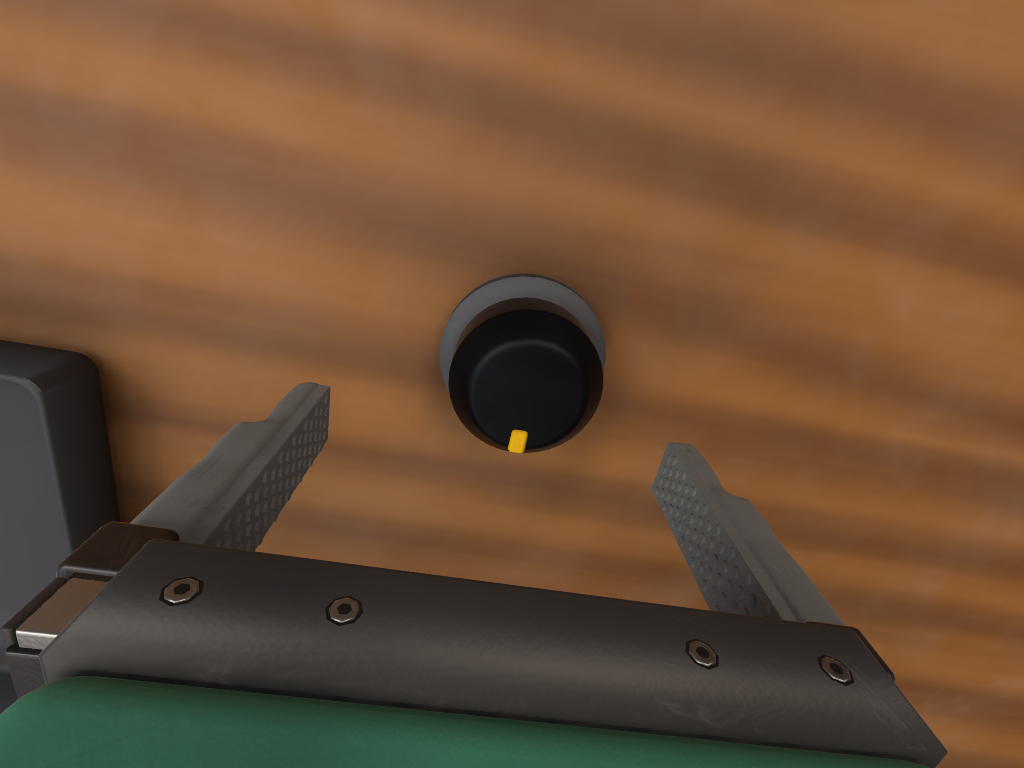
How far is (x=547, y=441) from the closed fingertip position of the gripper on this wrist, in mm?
20

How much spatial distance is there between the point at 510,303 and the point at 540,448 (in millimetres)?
53

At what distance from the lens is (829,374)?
0.700 feet

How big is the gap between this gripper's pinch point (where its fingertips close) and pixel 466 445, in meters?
0.062

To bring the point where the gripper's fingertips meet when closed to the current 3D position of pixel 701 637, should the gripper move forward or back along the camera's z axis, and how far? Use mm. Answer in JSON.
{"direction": "back", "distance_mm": 91}

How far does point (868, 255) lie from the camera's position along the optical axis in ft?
0.635

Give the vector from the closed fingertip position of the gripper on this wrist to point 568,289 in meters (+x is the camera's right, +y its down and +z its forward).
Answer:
(0.026, -0.055, 0.026)

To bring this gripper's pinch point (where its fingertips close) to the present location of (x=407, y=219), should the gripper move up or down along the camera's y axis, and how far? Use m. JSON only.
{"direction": "up", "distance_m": 0.080}

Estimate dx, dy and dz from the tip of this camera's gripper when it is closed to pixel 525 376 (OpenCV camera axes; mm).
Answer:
(9, -21, 0)

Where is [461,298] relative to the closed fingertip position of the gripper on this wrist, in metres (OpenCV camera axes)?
(-0.016, -0.053, 0.033)

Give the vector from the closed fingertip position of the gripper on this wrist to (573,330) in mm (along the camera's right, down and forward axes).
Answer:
(25, -37, 3)

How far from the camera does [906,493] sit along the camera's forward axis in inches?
9.43

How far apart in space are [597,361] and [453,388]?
51 mm

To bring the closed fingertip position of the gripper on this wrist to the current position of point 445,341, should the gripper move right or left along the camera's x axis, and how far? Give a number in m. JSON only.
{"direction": "left", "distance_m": 0.022}

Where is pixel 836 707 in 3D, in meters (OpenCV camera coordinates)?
(0.044, 0.044, 0.066)

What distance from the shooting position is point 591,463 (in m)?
0.228

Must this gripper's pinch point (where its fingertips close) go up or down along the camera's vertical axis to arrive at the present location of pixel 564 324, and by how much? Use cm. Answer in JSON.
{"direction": "up", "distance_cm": 3.9}

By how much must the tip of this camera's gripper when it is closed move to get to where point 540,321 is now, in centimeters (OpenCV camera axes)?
(1.4, -3.9, 0.0)

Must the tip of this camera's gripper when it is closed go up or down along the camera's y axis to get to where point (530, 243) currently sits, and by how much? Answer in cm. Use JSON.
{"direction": "up", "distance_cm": 7.3}
